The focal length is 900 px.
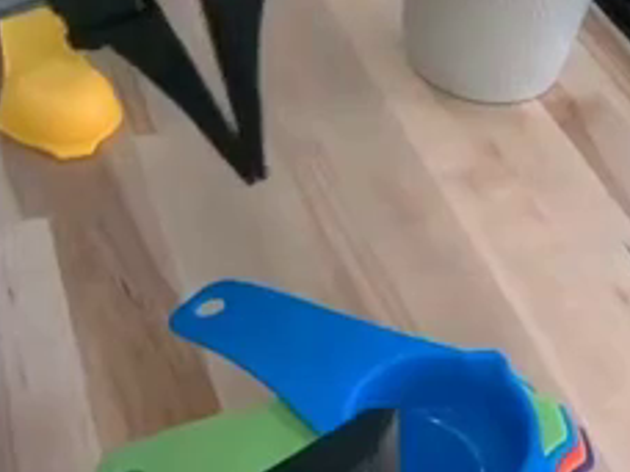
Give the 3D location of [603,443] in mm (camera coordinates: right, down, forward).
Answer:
(118, 85, 351)

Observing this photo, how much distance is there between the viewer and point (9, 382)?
0.367m

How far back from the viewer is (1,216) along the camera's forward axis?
429 millimetres

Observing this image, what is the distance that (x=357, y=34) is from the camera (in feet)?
1.813

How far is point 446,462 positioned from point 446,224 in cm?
17.1

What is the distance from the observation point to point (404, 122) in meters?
0.495

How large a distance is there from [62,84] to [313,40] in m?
0.147

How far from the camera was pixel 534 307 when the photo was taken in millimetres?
402

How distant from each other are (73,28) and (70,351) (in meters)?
0.134

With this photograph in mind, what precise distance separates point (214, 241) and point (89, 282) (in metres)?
0.055

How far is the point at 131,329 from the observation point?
0.386 m

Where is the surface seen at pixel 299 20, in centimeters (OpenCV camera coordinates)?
(-0.6, -12.8, 55.7)

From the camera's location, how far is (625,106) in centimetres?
52.1

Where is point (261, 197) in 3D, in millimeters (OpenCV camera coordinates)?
(-23, -18, 447)

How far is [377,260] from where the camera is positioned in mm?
420

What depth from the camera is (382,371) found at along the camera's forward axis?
28.8 cm

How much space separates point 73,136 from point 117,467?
0.214 metres

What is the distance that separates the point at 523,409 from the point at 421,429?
3.7cm
